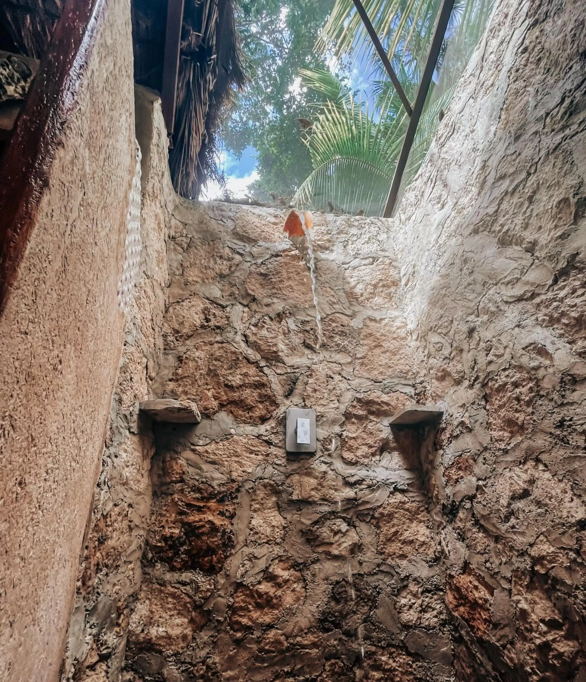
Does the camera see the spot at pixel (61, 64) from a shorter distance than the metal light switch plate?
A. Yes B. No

A. Yes

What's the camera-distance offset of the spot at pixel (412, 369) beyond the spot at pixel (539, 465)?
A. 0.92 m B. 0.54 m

B. 0.54 m

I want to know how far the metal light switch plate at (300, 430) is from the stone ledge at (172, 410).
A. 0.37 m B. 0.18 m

A. 0.37 m

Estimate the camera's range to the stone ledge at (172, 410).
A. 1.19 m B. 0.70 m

A. 1.19 m

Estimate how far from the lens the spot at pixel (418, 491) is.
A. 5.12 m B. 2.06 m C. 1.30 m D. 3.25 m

C. 1.30 m

